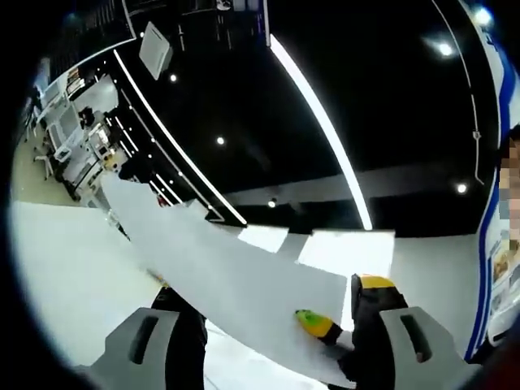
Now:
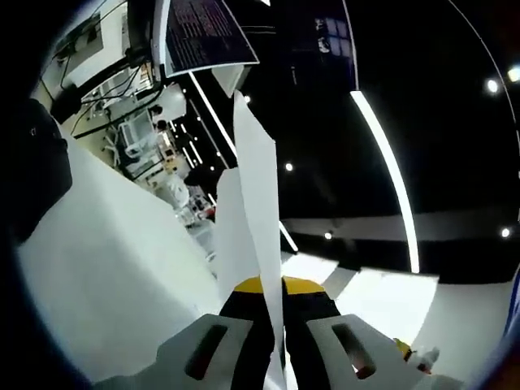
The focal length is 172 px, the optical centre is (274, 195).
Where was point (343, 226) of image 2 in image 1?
[285, 192]
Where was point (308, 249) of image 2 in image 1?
[256, 220]
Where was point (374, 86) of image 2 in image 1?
[305, 49]
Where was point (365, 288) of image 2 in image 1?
[321, 248]
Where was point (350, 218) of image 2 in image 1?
[291, 182]
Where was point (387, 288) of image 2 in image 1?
[342, 246]
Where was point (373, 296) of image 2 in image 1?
[330, 256]
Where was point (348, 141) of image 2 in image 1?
[278, 106]
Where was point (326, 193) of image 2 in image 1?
[262, 161]
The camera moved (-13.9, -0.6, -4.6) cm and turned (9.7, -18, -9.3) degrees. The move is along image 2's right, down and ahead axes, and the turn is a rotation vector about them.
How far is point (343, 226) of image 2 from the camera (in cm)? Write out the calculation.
Same point in image 1: (285, 192)
Lens distortion: small
Corrected for the turn = (285, 192) rotated by (-9.7, 18, 9.3) degrees = (341, 229)
Shift in y = 229 - 226 = 3 px, too small to triangulate
Depth ≈ 310.5 cm
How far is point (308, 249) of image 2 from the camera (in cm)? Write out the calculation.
Same point in image 1: (256, 220)
Lens distortion: small
Corrected for the turn = (256, 220) rotated by (-9.7, 18, 9.3) degrees = (304, 253)
Shift in x = 304 - 308 = -4 px, too small to triangulate
Depth ≈ 456.0 cm
